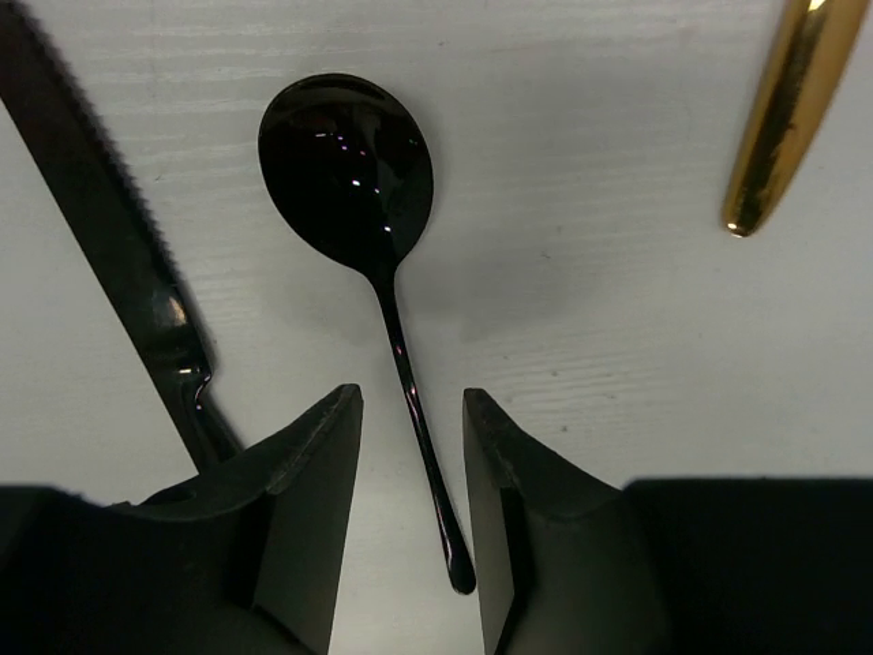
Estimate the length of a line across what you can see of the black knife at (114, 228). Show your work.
True span ≈ 2.0 cm
Edge pixels: (81, 247), (146, 212)
Apparent span = √((146 - 81)² + (247 - 212)²) = 74 px
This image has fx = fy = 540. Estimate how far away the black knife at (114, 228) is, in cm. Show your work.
Distance = focal length × true span / apparent span = 540 × 2.0 / 74 = 14.6 cm
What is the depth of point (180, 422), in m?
0.17
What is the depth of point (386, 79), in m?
0.12
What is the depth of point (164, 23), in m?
0.11
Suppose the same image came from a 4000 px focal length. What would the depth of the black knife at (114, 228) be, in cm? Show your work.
Distance = focal length × true span / apparent span = 4000 × 2.0 / 74 = 108.1 cm
